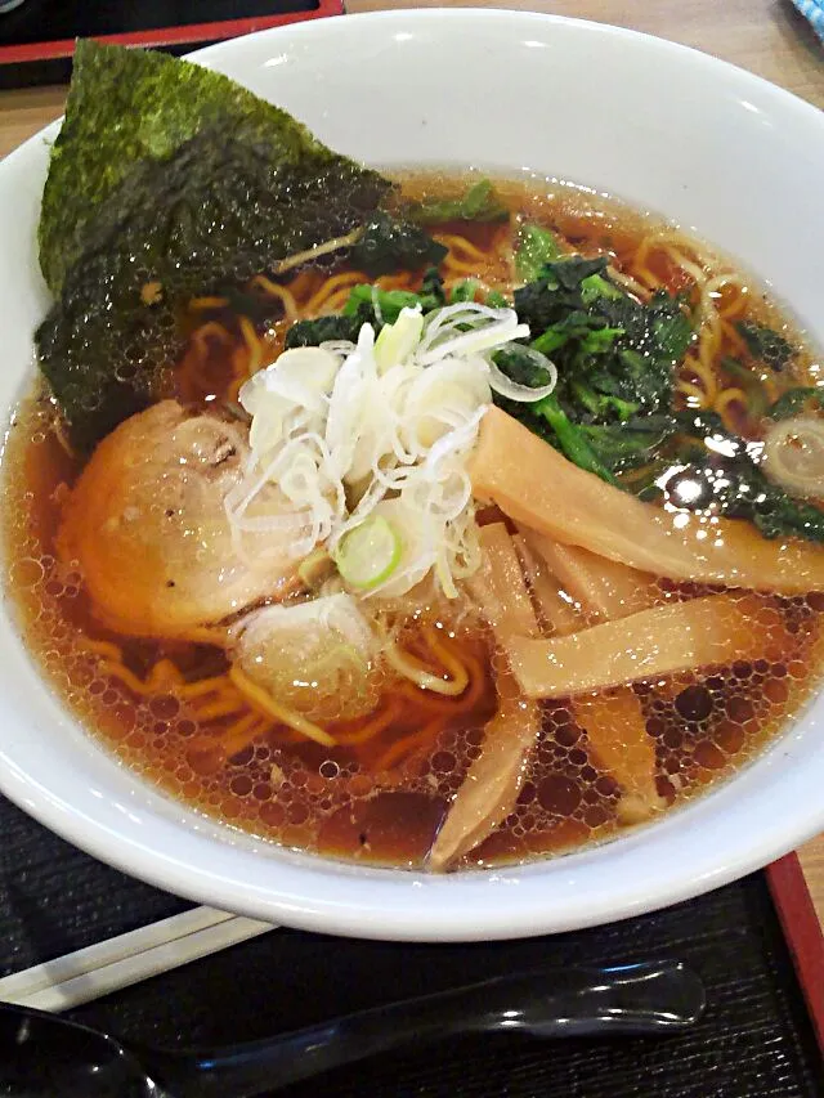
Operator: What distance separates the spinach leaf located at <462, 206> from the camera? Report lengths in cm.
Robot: 37.7 cm.
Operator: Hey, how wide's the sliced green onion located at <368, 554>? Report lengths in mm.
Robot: 14 mm.
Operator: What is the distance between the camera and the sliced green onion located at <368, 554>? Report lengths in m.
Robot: 0.297 m.
